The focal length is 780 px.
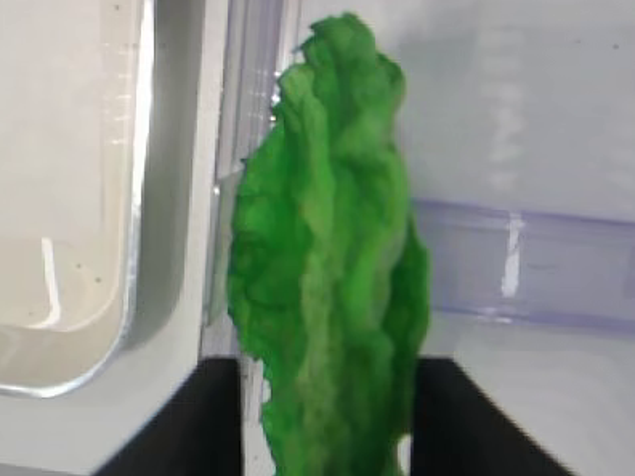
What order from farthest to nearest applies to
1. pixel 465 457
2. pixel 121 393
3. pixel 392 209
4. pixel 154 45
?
pixel 121 393 > pixel 154 45 > pixel 392 209 > pixel 465 457

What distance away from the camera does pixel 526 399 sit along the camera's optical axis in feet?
0.777

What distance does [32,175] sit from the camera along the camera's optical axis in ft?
0.756

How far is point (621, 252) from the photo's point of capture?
8.93 inches

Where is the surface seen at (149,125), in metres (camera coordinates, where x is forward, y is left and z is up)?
(0.228, 0.049, 0.033)

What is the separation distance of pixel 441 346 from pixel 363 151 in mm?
131

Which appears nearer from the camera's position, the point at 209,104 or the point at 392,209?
the point at 392,209

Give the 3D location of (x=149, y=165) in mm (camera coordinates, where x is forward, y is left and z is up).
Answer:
(230, 49, 21)

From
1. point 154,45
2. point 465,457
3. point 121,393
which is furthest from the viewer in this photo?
point 121,393

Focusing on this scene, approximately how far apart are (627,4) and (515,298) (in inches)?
3.43

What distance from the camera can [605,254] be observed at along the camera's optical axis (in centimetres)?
22.7

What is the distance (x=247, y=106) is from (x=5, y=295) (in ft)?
0.304

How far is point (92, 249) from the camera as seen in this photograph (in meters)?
0.233

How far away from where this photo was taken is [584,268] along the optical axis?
228 mm

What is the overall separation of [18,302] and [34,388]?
3.4 centimetres

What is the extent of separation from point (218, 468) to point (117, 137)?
0.480 feet

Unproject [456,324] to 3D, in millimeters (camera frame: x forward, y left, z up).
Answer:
(233, -42, -26)

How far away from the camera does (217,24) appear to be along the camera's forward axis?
222 mm

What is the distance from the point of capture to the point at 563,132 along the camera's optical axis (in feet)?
0.726

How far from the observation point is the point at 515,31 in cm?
21.7

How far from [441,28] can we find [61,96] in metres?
0.109

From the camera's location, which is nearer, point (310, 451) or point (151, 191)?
point (310, 451)

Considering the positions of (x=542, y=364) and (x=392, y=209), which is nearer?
(x=392, y=209)
